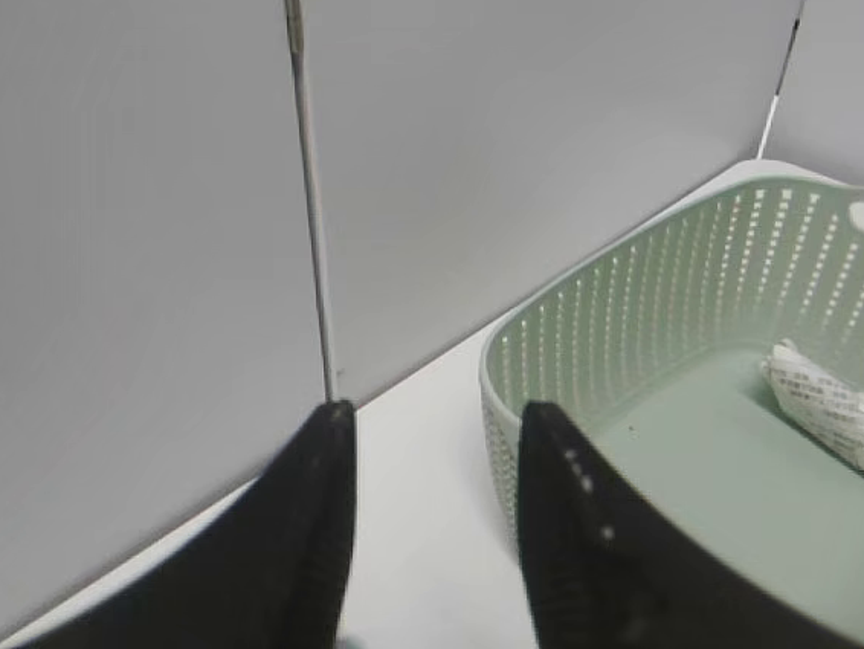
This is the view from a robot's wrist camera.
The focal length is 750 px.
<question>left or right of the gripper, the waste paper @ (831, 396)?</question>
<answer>right</answer>
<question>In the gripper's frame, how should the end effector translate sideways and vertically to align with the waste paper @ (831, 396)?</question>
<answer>214 mm to the right and 139 mm down</answer>
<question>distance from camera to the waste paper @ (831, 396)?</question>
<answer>roughly 403 mm</answer>
